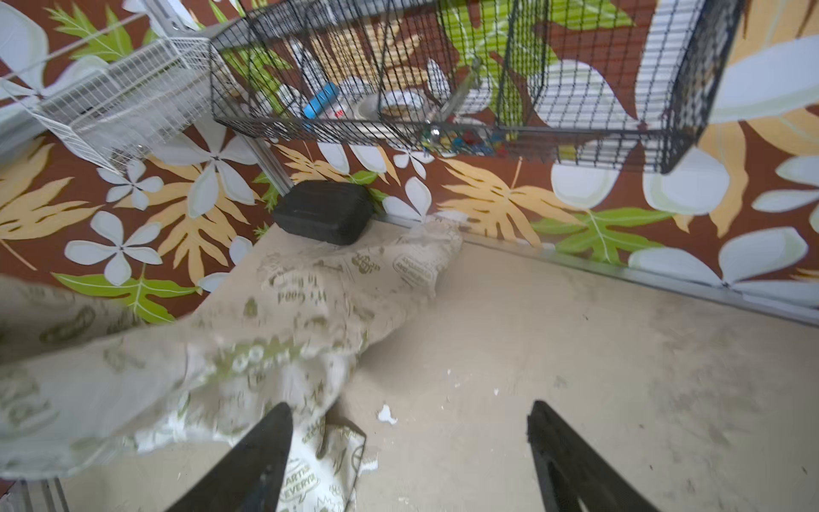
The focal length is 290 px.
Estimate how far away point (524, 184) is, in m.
0.461
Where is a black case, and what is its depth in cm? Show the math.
Pixel: (325, 210)
Endpoints: (316, 239), (330, 181)
Apparent size = √((330 - 316)² + (239 - 181)²) = 60 px
Real size ≈ 14.6 cm
Distance = focal length × real size / apparent size = 290 × 14.6 / 60 = 70.6 cm
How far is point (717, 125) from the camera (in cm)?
28.9
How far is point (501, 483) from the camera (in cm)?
34.1
